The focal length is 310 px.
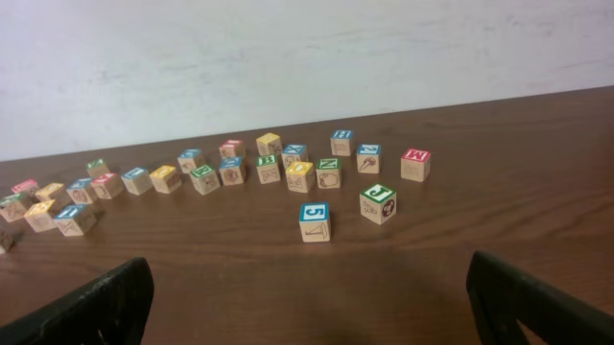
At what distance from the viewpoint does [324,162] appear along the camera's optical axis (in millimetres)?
419

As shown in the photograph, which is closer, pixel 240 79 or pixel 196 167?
pixel 196 167

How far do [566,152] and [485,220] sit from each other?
18.8 centimetres

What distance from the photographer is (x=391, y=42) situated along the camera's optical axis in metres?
0.536

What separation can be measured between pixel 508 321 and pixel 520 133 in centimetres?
47.9

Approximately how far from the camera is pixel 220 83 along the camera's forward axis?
58.6 centimetres

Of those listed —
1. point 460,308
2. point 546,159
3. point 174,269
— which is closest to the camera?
point 460,308

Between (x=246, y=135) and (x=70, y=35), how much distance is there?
35.4cm

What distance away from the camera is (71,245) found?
40.4 centimetres

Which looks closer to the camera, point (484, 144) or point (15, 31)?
point (484, 144)

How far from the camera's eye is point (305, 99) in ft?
1.953

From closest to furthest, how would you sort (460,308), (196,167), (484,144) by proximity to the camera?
(460,308), (484,144), (196,167)

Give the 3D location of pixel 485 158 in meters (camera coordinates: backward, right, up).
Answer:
(-0.423, 0.248, 0.017)

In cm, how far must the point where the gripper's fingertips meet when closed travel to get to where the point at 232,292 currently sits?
23.0

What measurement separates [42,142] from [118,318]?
2.596 feet

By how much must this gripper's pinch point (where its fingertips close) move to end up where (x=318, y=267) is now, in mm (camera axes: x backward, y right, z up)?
(-213, 14, -61)

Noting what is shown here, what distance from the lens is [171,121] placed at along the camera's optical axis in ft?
2.064

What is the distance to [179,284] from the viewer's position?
318 millimetres

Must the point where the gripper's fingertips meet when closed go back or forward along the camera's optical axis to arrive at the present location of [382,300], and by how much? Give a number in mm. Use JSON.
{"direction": "forward", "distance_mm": 172}

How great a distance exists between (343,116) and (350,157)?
159 mm

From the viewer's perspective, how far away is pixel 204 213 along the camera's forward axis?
416 millimetres

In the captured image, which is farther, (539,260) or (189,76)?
(189,76)

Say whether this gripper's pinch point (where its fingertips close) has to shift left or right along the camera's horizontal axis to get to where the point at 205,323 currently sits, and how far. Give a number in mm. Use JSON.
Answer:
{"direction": "left", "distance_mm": 87}

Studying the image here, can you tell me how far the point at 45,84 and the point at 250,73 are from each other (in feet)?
1.330

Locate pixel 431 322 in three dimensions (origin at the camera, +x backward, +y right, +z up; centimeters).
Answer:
(-24.3, 10.0, -11.9)

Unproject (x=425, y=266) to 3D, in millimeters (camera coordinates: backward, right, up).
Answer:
(-288, 113, -89)

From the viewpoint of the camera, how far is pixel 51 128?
2.128 feet
